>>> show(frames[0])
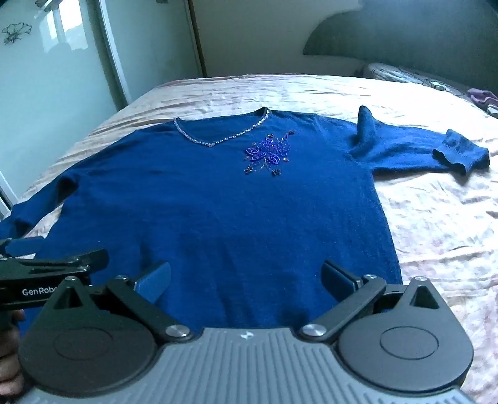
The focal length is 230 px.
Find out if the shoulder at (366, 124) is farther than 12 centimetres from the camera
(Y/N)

Y

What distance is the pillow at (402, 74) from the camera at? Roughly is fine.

Depth: 72 centimetres.

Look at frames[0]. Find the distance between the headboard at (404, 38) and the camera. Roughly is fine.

It's about 88 centimetres away.

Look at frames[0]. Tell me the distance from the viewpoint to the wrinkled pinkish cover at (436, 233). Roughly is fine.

It's roughly 18 centimetres from the lens.

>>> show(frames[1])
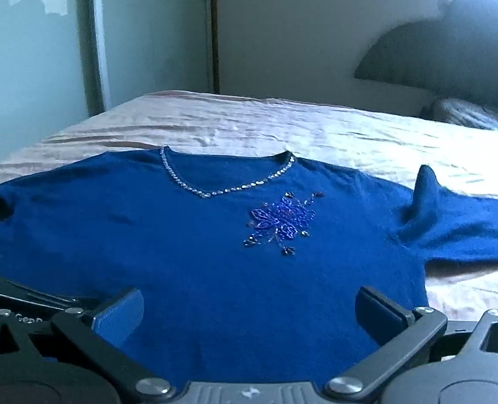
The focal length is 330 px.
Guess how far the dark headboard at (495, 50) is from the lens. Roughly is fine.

105 centimetres or so.

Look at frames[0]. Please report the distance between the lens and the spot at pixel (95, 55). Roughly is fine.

Close to 71 centimetres.

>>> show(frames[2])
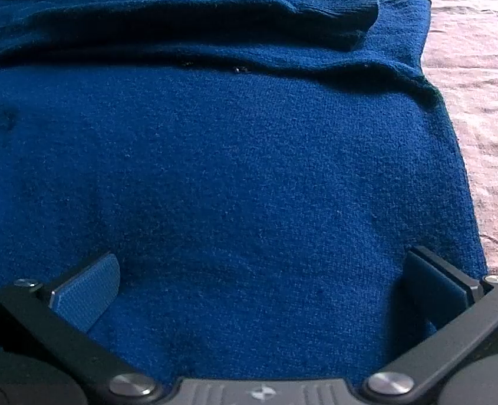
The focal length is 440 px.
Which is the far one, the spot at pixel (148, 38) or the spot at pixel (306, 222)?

Farther: the spot at pixel (148, 38)

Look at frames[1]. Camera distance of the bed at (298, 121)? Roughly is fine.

Estimated at 63 centimetres.

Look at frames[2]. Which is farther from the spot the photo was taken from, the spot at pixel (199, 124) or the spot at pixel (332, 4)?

I'd go with the spot at pixel (332, 4).

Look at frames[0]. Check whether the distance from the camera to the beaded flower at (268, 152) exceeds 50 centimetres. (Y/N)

N

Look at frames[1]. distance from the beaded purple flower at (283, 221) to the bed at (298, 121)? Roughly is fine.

37 centimetres

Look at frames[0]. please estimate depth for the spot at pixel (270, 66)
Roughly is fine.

I'd say 137 centimetres.

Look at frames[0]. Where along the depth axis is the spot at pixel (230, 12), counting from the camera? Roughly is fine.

Roughly 115 centimetres.

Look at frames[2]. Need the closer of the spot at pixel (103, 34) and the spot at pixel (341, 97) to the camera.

I'd say the spot at pixel (341, 97).

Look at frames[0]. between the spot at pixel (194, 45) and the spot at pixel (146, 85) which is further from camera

That would be the spot at pixel (194, 45).

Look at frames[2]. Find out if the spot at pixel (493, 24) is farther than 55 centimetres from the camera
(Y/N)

N

